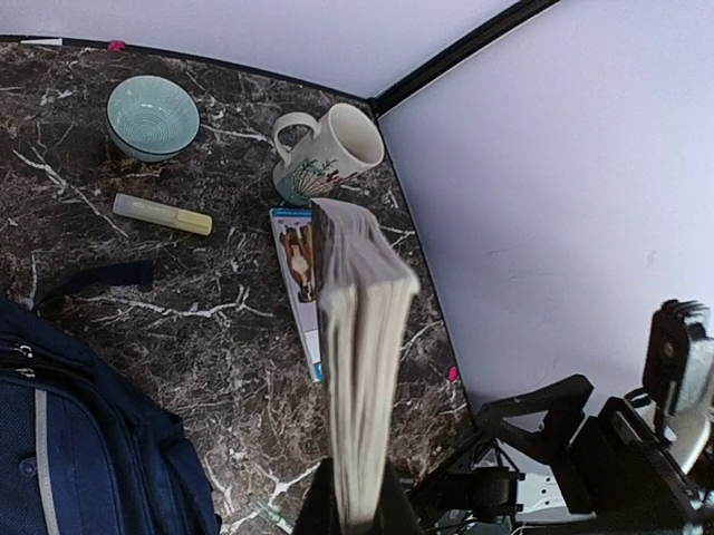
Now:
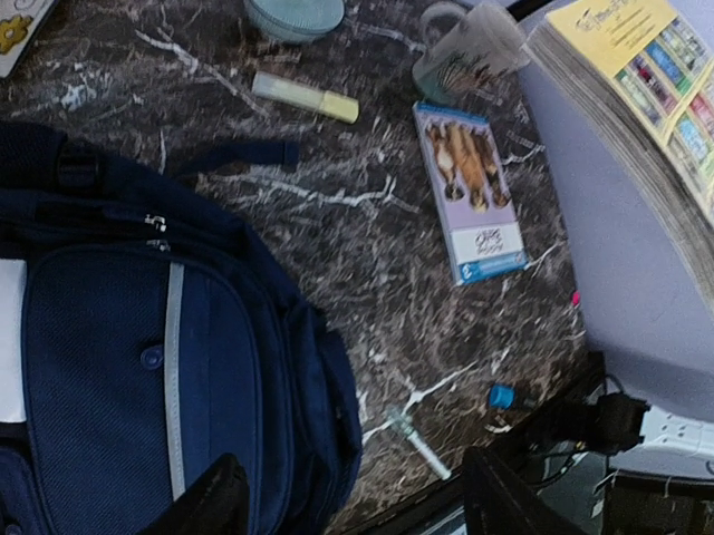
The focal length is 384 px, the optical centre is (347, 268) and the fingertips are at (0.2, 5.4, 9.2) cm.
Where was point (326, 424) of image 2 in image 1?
[177, 522]
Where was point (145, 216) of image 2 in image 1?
[14, 345]
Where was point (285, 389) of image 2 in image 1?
[141, 493]
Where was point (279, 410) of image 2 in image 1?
[138, 510]
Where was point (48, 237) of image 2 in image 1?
out of view
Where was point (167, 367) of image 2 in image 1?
[41, 475]
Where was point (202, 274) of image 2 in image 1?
[61, 398]
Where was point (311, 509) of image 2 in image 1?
out of view
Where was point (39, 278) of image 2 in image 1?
out of view
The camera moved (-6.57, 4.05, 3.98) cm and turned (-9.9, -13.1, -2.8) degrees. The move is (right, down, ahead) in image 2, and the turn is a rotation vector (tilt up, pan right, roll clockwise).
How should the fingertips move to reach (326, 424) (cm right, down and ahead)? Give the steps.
Same point in image 1: (177, 522)
Lens distortion: too large to triangulate
Depth ≈ 24.3 cm
Right of the camera ≈ -1.4 cm
Down from the camera ≈ 10.4 cm
From the fingertips = (right, down, depth) - fingertips = (-1.4, 10.4, 24.3) - (0.2, 5.4, 9.2) = (-1.6, 5.0, 15.1) cm
Would closing now pinch that exact spot? no
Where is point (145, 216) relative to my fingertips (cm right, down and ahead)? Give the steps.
Same point in image 1: (14, 345)
Lens distortion: too large to triangulate
Depth ≈ 23.1 cm
Right of the camera ≈ -13.5 cm
Down from the camera ≈ -3.5 cm
From the fingertips = (right, down, depth) - fingertips = (-13.5, -3.5, 23.1) - (0.2, 5.4, 9.2) = (-13.7, -8.9, 13.9) cm
Would closing now pinch that exact spot? no
